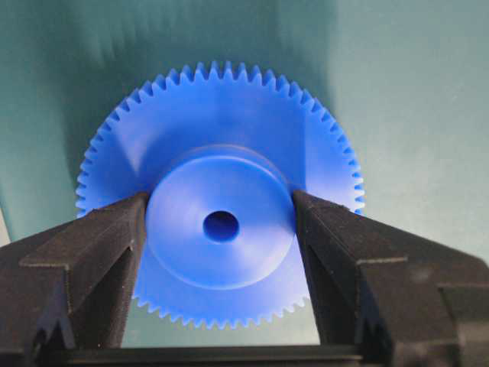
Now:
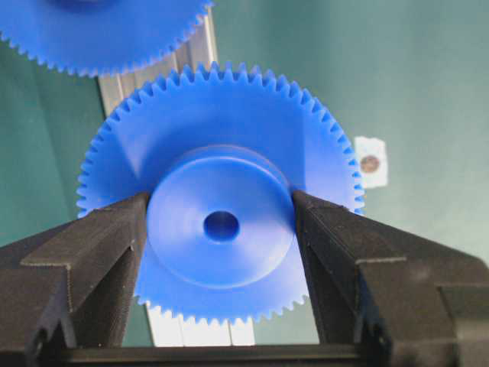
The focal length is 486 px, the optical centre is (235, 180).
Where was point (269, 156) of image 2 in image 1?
moved
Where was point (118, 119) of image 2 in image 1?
moved
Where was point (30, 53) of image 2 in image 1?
out of view
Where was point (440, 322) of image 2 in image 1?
on the gripper
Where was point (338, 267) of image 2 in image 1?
on the gripper
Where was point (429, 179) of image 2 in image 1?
hidden
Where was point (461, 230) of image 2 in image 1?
hidden
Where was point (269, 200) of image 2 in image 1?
moved
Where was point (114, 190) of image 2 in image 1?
moved
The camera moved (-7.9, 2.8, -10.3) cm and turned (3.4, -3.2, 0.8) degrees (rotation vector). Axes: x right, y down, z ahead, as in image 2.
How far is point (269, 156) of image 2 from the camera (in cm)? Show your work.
In image 1: it moved, so can't triangulate
Depth by eye ≈ 16.5 cm
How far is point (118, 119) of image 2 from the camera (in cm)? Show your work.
In image 1: it moved, so can't triangulate
Depth by eye ≈ 16.1 cm
